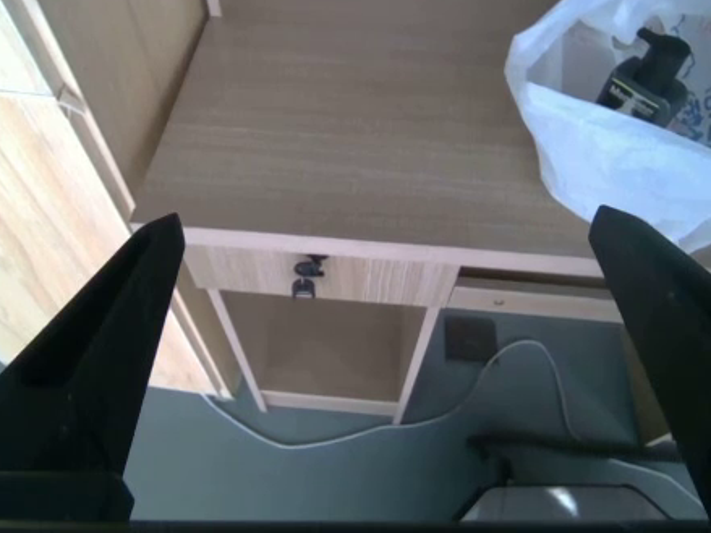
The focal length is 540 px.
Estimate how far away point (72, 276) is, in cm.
71.0
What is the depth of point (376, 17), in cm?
68.8
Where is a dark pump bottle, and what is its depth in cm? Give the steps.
Location: (643, 93)
Edges: (620, 64), (686, 88)
Apparent size = sqrt((686 - 620)^2 + (88 - 64)^2) = 70 px
Physical size: about 5.7 cm
Distance from the camera = focal length * physical size / apparent size = 540 * 5.7 / 70 = 44.0 cm
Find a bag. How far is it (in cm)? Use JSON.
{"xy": [679, 174], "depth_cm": 43.1}
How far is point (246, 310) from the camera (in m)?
0.86
